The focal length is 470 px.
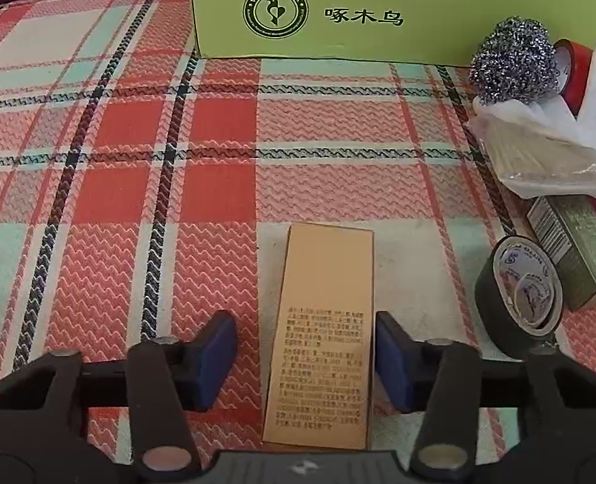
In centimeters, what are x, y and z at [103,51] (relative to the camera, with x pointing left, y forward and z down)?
(12.5, 26.2, -12.0)

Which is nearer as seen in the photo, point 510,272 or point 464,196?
point 510,272

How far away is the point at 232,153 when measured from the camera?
0.214 metres

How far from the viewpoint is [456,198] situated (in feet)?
0.673

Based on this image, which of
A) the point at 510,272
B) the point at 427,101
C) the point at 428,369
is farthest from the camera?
the point at 427,101

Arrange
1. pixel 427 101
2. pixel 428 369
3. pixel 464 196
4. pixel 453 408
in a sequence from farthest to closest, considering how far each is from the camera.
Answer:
1. pixel 427 101
2. pixel 464 196
3. pixel 428 369
4. pixel 453 408

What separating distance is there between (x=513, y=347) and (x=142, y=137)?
0.191 meters

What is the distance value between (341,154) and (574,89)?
14.6 cm

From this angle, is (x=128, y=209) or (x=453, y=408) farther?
(x=128, y=209)

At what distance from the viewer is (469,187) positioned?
209 mm

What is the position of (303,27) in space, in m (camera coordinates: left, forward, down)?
(-0.003, 0.244, -0.120)

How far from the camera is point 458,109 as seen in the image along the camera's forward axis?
0.243 metres

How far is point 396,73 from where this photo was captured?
259mm

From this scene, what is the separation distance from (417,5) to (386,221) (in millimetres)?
132

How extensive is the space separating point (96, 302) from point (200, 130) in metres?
0.100

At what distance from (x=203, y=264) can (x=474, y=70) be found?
0.164m

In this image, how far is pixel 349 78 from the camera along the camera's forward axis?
0.829 ft

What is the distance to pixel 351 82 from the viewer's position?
25.2cm

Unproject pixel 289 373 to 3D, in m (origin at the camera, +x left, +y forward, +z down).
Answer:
(0.003, 0.135, 0.039)

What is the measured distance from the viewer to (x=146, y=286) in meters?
0.173

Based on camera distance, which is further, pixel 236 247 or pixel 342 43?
pixel 342 43

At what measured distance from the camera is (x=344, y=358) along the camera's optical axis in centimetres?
13.7

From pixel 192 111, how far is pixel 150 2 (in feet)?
0.486
